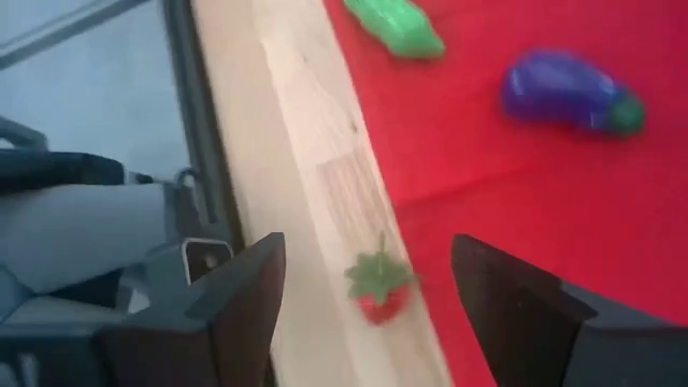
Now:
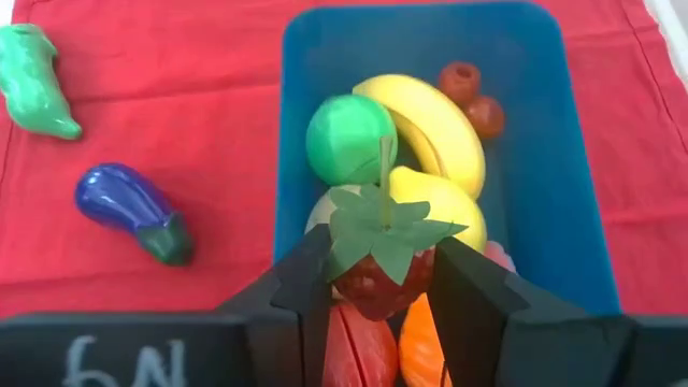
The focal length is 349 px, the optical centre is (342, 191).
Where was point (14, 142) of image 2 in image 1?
[376, 74]
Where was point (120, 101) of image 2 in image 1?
[466, 11]
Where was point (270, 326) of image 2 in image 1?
on the gripper
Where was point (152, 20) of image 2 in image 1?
out of view
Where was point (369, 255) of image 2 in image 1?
moved
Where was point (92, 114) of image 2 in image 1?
[448, 29]
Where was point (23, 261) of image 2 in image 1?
[439, 175]
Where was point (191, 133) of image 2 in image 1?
[561, 21]
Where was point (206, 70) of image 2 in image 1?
out of view
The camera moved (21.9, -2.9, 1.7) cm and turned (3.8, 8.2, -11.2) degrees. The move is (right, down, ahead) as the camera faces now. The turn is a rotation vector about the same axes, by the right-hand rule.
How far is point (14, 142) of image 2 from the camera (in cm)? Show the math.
Match in image 1: (376, 74)
Lens distortion: small
Corrected for the turn = (376, 74) rotated by (-3.8, -8.2, 11.2) degrees = (345, 104)
Parallax in x = 345 - 14 = 331 px
Pixels from centre = 345 - 342 = 3 px
Depth = (focal length × move right - pixels from centre × move ahead) / parallax = (349 × 21.9 - 3 × 1.7) / 331 = (7643.1 - 5.1) / 331 = 7638 / 331 = 23.1 cm
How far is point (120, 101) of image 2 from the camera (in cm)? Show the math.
Match in image 1: (466, 11)
Lens distortion: small
Corrected for the turn = (466, 11) rotated by (-3.8, -8.2, 11.2) degrees = (437, 67)
Parallax in x = 437 - 120 = 317 px
Pixels from centre = 437 - 342 = 95 px
Depth = (focal length × move right - pixels from centre × move ahead) / parallax = (349 × 21.9 - 95 × 1.7) / 317 = (7643.1 - 161.5) / 317 = 7481.6 / 317 = 23.6 cm
